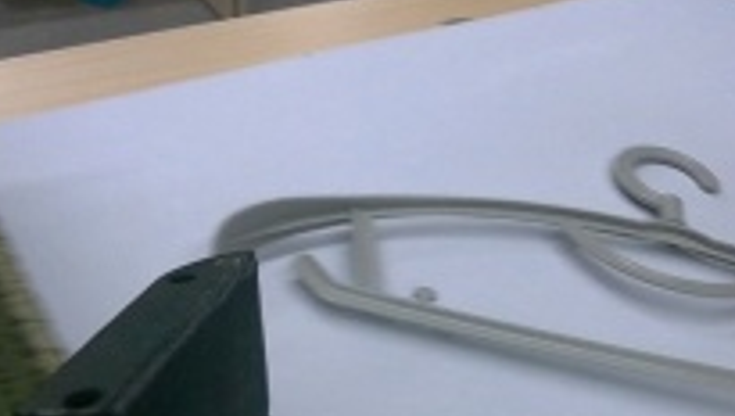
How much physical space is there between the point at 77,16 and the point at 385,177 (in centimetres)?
165.2

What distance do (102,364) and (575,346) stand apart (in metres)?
0.279

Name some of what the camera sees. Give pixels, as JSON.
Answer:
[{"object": "hanger", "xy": [510, 213]}]

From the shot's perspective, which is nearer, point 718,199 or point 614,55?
point 718,199

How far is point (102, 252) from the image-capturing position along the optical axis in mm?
363

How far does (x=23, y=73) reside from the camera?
493 mm

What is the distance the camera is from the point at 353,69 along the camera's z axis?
503 mm

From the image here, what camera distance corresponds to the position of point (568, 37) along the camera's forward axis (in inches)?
22.32

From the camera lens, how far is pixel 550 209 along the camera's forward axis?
0.390 meters

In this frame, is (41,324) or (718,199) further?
(718,199)

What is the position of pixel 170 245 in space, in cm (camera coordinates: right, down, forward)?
(-8.7, 1.7, 36.9)

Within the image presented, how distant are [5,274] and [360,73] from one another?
1.121 feet

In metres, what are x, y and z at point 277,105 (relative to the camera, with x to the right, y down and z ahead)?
(-0.049, -0.059, 0.465)

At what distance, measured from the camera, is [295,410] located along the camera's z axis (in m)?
0.303

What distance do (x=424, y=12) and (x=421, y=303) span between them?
33.7 centimetres

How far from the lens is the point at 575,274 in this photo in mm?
372

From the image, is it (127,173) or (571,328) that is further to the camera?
(127,173)

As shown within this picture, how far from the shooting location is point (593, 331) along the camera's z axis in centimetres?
34.4
